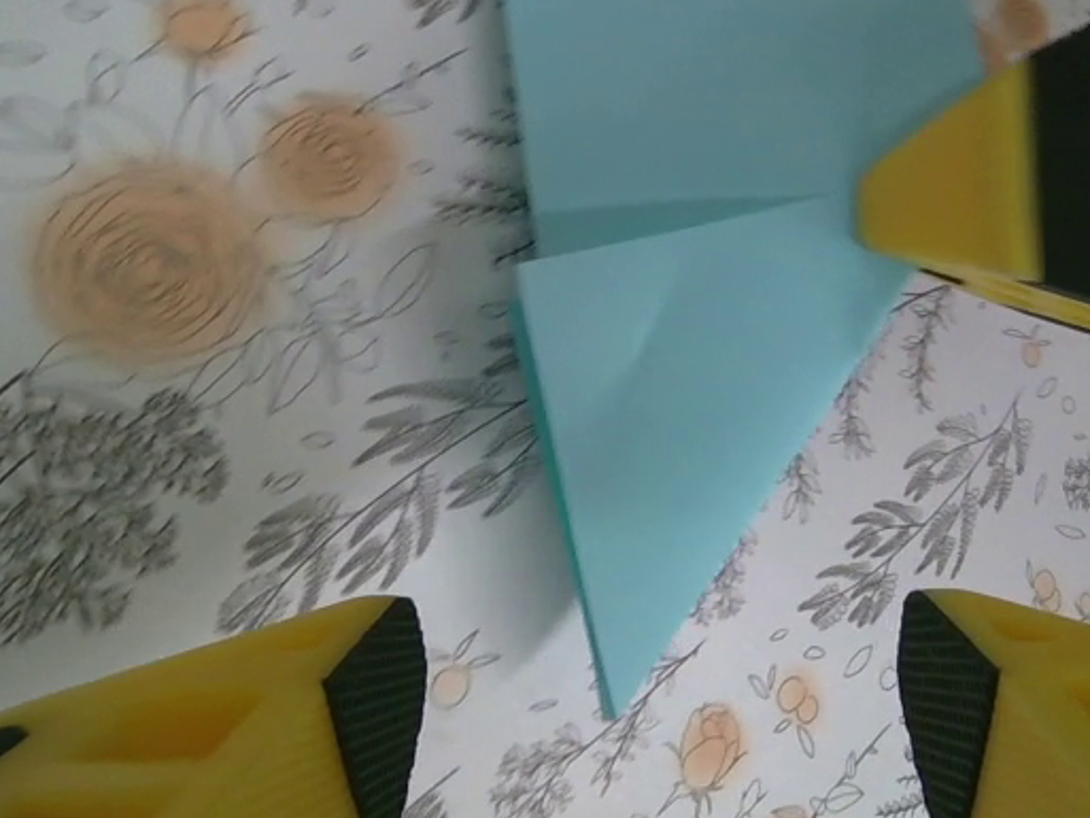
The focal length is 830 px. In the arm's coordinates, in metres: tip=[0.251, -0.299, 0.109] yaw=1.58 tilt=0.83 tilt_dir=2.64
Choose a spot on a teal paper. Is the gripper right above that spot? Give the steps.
Teal paper: at (704, 137)
Going straight down, the gripper lands at: (448, 588)
Offset right in the picture: about 0.038 m
Offset up in the picture: about 0.091 m
Picture right, in the arm's axes = (cos(yaw), sin(yaw)) = (cos(1.58), sin(1.58)) = (-0.009, 1.000)
Picture up, in the arm's axes = (-sin(yaw), cos(yaw)) = (-1.000, -0.009)
Move = offset right * picture right + offset up * picture up = 0.038 * (-0.009, 1.000) + 0.091 * (-1.000, -0.009) = (-0.091, 0.037) m
New position = tip + move = (0.251, -0.299) + (-0.091, 0.037) = (0.160, -0.262) m
Length of the move = sqrt((-0.091)^2 + 0.037^2) = 0.098 m
Lined up (within 0.02 m)? 0.098 >= 0.02, so no
